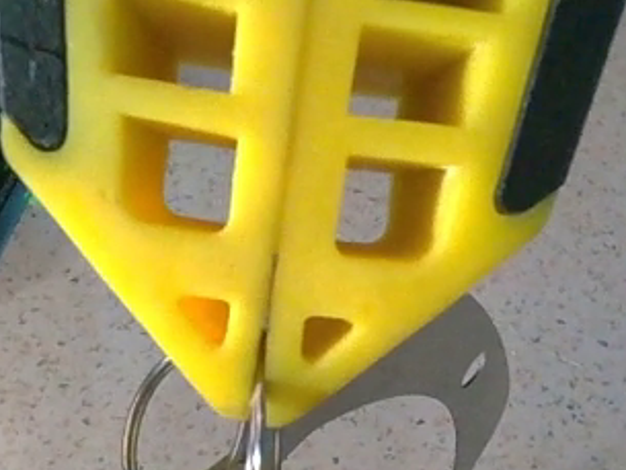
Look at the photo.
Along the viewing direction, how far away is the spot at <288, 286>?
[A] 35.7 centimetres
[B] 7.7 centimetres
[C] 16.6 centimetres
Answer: [B] 7.7 centimetres
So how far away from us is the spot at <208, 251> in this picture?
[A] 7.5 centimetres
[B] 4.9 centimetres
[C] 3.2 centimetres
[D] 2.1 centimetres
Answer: [A] 7.5 centimetres
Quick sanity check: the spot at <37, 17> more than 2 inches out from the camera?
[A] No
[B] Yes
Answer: [B] Yes
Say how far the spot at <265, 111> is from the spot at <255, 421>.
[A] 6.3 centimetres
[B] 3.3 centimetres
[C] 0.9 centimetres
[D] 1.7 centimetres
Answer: [B] 3.3 centimetres
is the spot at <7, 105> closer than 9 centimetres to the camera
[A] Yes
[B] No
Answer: [A] Yes
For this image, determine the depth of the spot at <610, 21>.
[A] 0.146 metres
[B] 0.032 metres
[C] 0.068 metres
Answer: [C] 0.068 metres
